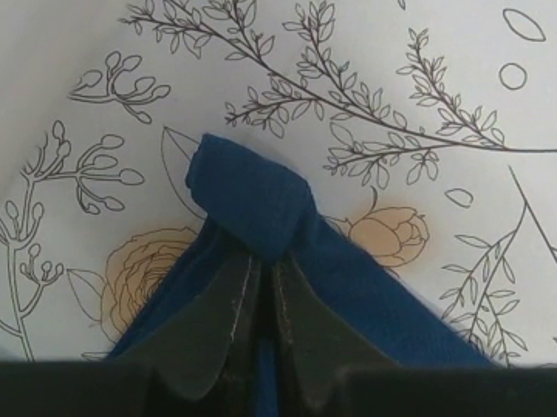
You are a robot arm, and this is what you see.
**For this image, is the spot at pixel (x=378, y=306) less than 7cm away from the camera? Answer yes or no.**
No

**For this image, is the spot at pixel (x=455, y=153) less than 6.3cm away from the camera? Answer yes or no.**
No

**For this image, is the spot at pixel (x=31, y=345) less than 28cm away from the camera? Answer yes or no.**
Yes

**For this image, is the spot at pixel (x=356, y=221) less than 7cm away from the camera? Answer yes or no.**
No

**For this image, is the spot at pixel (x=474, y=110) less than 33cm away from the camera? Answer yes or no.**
Yes

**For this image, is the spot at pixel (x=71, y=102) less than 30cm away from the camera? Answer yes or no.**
Yes

